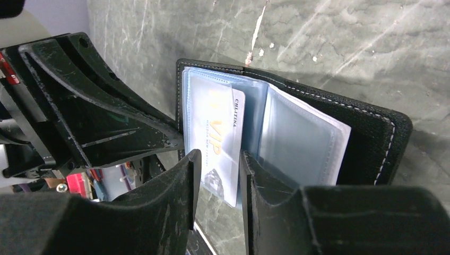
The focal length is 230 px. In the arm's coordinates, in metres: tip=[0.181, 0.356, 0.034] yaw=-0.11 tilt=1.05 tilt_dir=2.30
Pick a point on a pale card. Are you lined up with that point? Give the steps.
Pale card: at (217, 138)
Going straight down, the gripper lands at: (231, 152)
Offset right in the image ≈ -0.013 m
Offset up in the image ≈ 0.007 m
Image right, in the arm's axes = (cos(yaw), sin(yaw)) = (cos(-0.11), sin(-0.11)) = (0.994, -0.110)
Image up, in the arm's axes = (-sin(yaw), cos(yaw)) = (0.110, 0.994)
Move = offset right × image right + offset up × image up = -0.013 × (0.994, -0.110) + 0.007 × (0.110, 0.994) = (-0.012, 0.008) m
Goal = tip + move = (0.181, 0.356) + (-0.012, 0.008) = (0.169, 0.364) m
Distance to move = √((-0.012)² + 0.008²) = 0.014 m
Lined up (within 0.02 m)? 0.014 < 0.02, so yes
